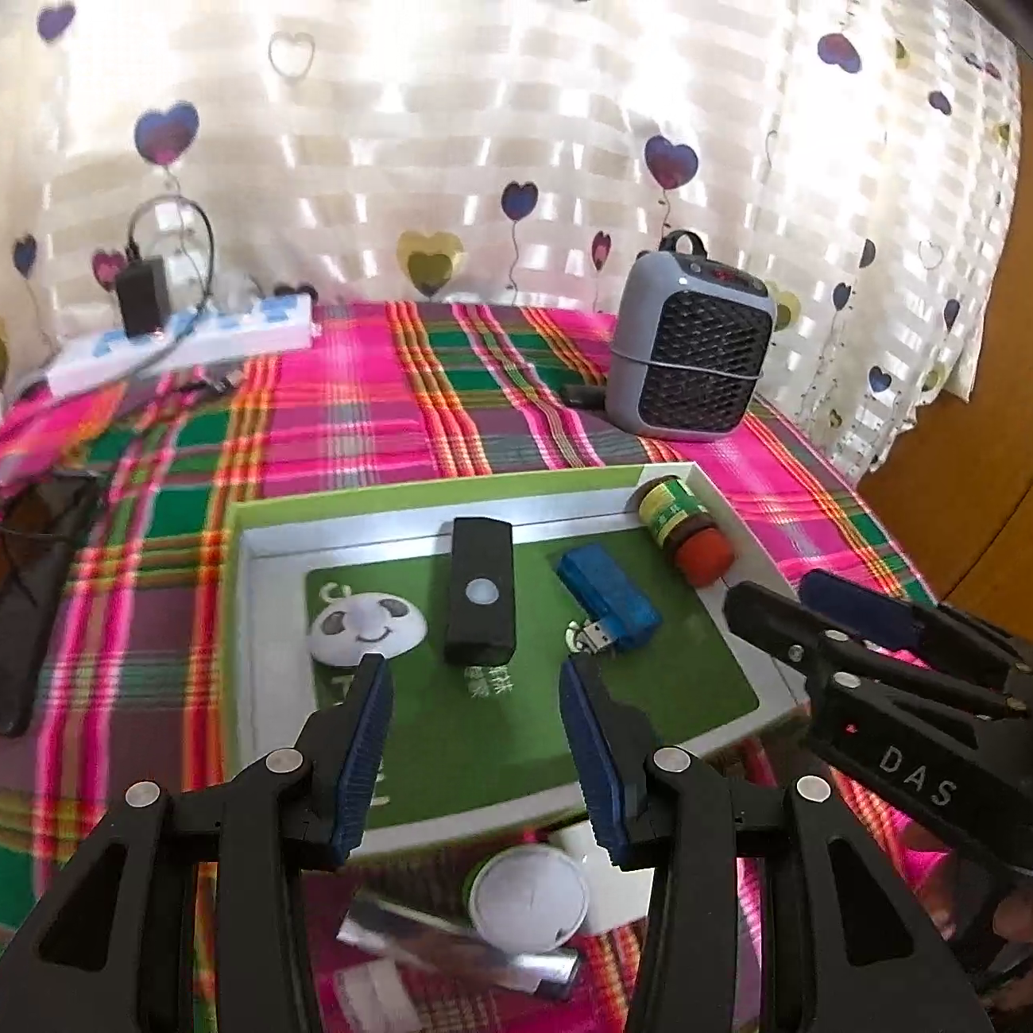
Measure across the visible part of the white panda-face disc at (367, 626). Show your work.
Actual size ≈ 4.5 cm
Opposite edges: (307, 641), (421, 613)
Size in the image = √((421 - 307)² + (641 - 613)²) = 117 px
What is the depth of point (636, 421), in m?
0.308
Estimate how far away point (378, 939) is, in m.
0.110
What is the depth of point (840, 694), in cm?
7.9
